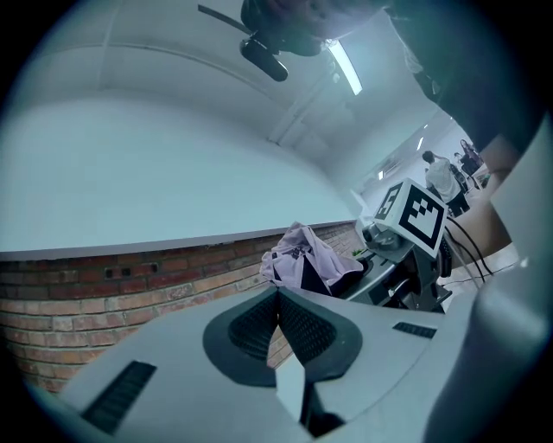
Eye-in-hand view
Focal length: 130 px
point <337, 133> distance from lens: 248.4 cm
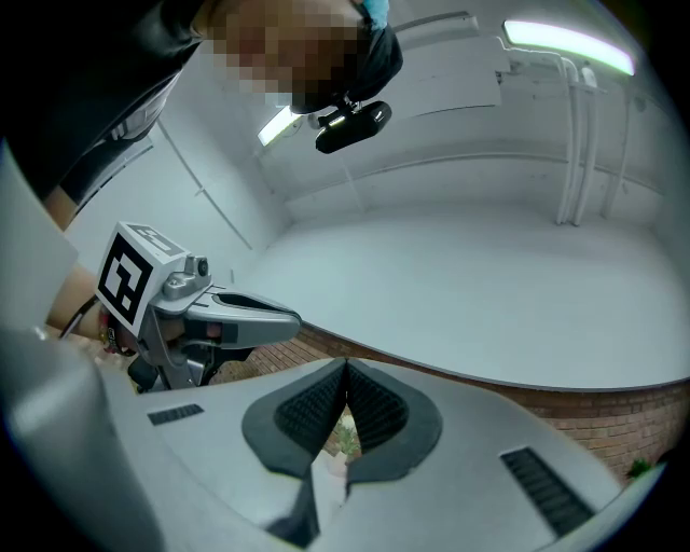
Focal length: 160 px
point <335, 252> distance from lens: 175.3 cm
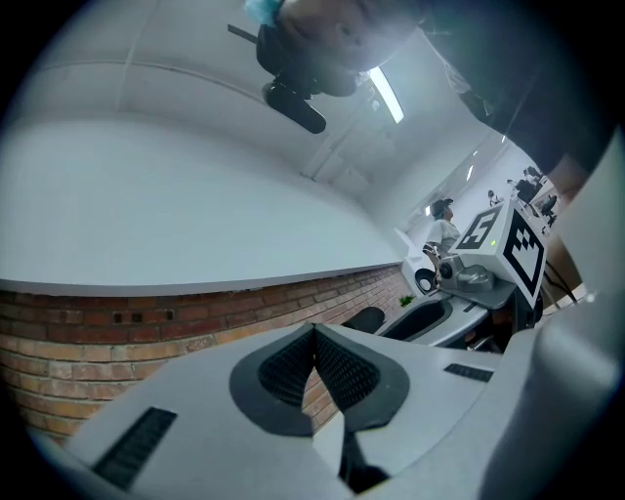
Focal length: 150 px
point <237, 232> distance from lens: 62.4 cm
